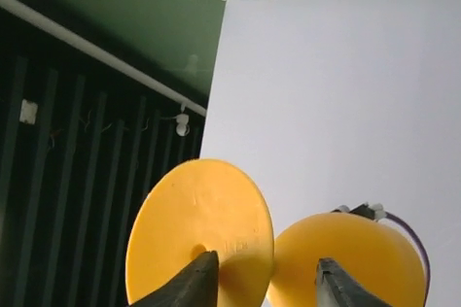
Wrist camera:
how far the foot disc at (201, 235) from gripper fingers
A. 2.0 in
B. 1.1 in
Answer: B.
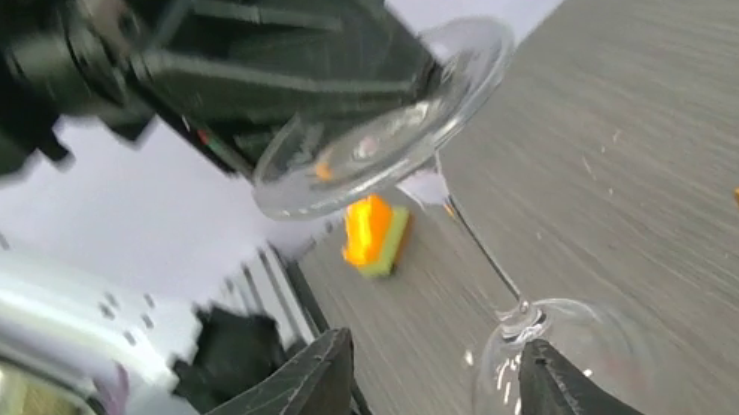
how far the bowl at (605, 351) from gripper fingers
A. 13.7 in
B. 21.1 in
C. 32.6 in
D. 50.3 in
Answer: A.
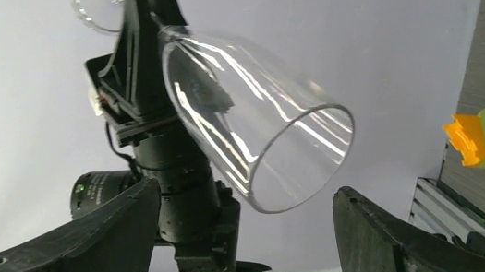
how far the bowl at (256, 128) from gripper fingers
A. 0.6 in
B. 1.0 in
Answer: B.
